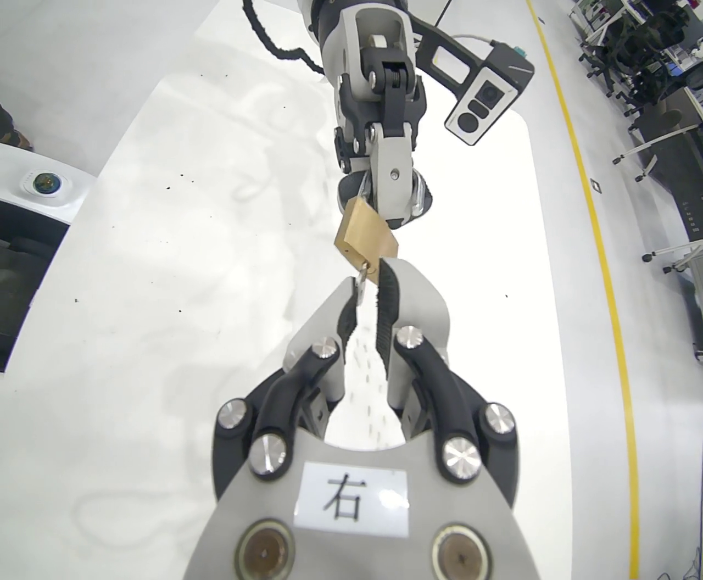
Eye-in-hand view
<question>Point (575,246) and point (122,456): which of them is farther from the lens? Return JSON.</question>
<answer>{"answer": "point (575,246)"}</answer>
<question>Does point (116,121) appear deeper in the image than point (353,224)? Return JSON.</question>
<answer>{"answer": true}</answer>
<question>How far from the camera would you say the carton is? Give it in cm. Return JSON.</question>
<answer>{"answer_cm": null}</answer>
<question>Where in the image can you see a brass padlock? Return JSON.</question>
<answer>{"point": [364, 232]}</answer>
